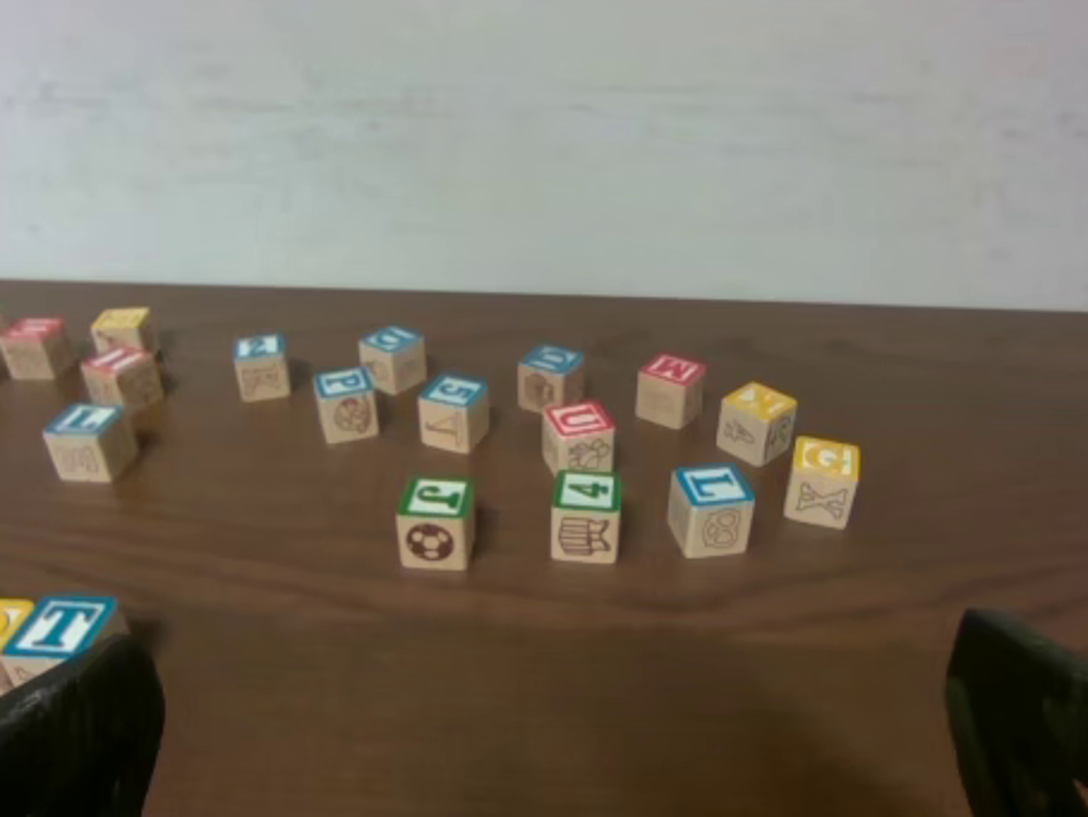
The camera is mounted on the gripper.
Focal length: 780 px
Operator: depth of the cube seen at <827, 461>
Robot: Its depth is about 376 millimetres.
Operator: Quick check: width of the block seen at <712, 501>?
Robot: I'd put it at 38 millimetres.
Operator: How wide is the cube seen at <827, 461> where the fingers would close on it?
Robot: 29 millimetres
Operator: For this image, determine the depth of the block seen at <712, 501>.
Robot: Estimated at 347 millimetres.
